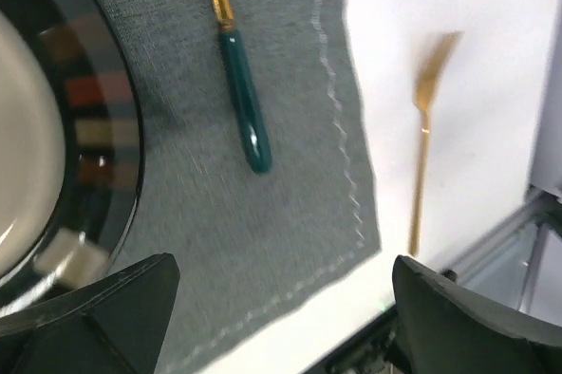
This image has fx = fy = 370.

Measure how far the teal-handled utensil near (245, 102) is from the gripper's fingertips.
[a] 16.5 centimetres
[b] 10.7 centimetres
[b]
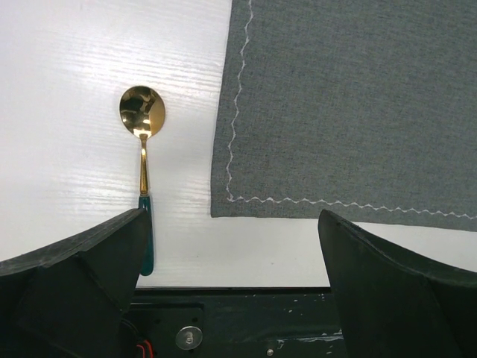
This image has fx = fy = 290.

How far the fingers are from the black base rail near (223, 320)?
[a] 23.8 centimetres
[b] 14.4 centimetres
[a]
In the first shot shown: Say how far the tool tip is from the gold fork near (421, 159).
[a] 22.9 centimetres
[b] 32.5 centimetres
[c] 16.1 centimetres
[a]
